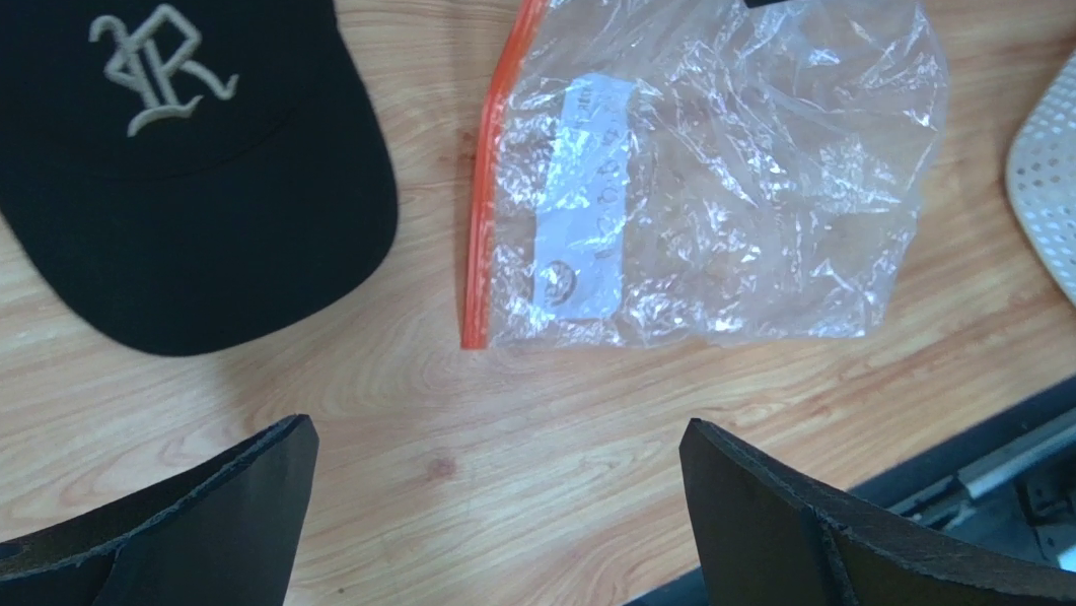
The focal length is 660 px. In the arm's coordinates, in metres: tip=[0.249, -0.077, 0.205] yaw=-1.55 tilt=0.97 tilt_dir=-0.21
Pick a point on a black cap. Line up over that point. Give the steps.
Black cap: at (151, 105)
Where the gripper would land: (379, 412)
Offset right in the picture ≈ -0.098 m
Offset up in the picture ≈ 0.117 m
Picture right, in the arm's axes = (cos(yaw), sin(yaw)) = (cos(-1.55), sin(-1.55)) = (0.021, -1.000)
Picture up, in the arm's axes = (-sin(yaw), cos(yaw)) = (1.000, 0.021)
Move = offset right × picture right + offset up × picture up = -0.098 × (0.021, -1.000) + 0.117 × (1.000, 0.021) = (0.115, 0.100) m
Target = tip + move = (0.249, -0.077) + (0.115, 0.100) = (0.364, 0.023) m
Length of the move = √(0.115² + 0.100²) = 0.152 m
Lined up before moving (within 0.02 m)? 0.152 ≥ 0.02, so no
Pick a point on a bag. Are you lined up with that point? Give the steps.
Bag: at (710, 138)
Where the gripper would land: (379, 412)
Offset right in the picture ≈ 0.190 m
Offset up in the picture ≈ 0.162 m
Picture right, in the arm's axes = (cos(yaw), sin(yaw)) = (cos(-1.55), sin(-1.55)) = (0.021, -1.000)
Picture up, in the arm's axes = (-sin(yaw), cos(yaw)) = (1.000, 0.021)
Move = offset right × picture right + offset up × picture up = 0.190 × (0.021, -1.000) + 0.162 × (1.000, 0.021) = (0.166, -0.187) m
Target = tip + move = (0.249, -0.077) + (0.166, -0.187) = (0.415, -0.264) m
Length of the move = √(0.166² + (-0.187)²) = 0.250 m
Lined up (within 0.02 m)? 0.250 ≥ 0.02, so no
